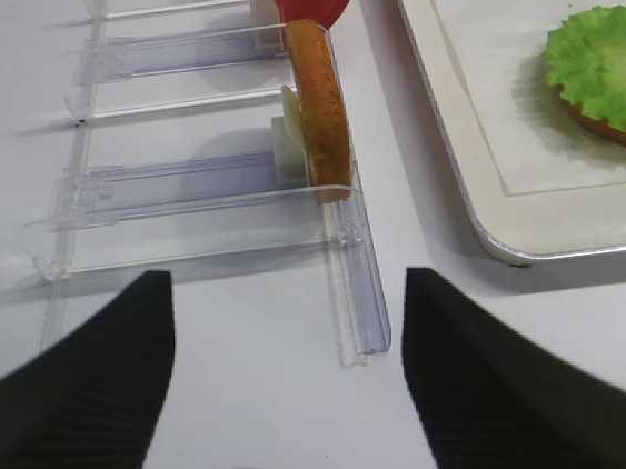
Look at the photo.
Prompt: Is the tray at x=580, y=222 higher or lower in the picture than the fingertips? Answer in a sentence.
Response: In the picture, the tray at x=580, y=222 appears higher than the fingertips.

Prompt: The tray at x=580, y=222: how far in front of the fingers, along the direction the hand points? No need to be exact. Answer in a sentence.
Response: The along-axis distance from the fingertips to the tray at x=580, y=222 works out to 0.17 meters.

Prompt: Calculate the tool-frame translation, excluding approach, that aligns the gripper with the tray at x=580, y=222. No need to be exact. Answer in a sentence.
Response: Aligning the claw with the tray at x=580, y=222 in the gripper's own frame takes 0.17 meters right and 0.06 meters down.

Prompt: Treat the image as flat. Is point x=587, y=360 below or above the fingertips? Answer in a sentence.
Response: Point x=587, y=360 appears below the fingertips in the image.

